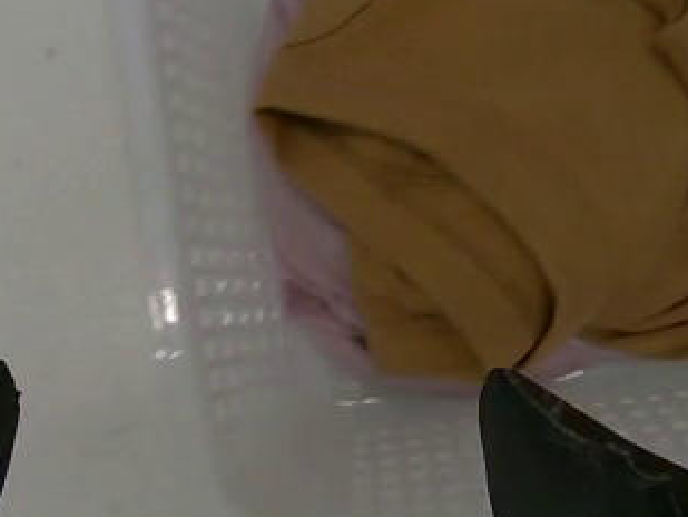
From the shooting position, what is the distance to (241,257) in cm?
32.2

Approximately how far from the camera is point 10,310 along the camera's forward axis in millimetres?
385

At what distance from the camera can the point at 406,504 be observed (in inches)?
11.01

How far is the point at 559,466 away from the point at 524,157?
18.6cm

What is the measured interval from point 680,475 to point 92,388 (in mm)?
319

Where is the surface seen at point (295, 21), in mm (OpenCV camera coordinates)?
(-17, -80, 299)

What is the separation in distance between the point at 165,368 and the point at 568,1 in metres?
0.218

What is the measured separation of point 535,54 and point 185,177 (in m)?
0.121

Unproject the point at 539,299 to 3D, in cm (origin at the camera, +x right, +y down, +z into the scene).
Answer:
(6.3, 1.4, 28.9)

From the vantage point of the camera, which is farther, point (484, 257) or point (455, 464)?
point (455, 464)

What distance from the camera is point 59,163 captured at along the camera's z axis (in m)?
0.389

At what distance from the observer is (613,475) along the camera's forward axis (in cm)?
9.7

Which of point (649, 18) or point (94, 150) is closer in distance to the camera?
point (649, 18)

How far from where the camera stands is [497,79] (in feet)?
0.947

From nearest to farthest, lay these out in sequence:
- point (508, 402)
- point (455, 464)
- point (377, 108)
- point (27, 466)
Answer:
point (508, 402), point (377, 108), point (455, 464), point (27, 466)

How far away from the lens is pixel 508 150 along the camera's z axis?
28.4 cm

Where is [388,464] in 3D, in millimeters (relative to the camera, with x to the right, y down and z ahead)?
(16, 75, 318)

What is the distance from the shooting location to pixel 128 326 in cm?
38.1

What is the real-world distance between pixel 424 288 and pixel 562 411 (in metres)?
0.170

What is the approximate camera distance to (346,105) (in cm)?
28.7

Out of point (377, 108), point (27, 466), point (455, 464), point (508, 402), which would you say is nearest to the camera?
point (508, 402)

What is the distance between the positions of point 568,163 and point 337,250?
88 millimetres

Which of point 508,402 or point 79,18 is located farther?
point 79,18
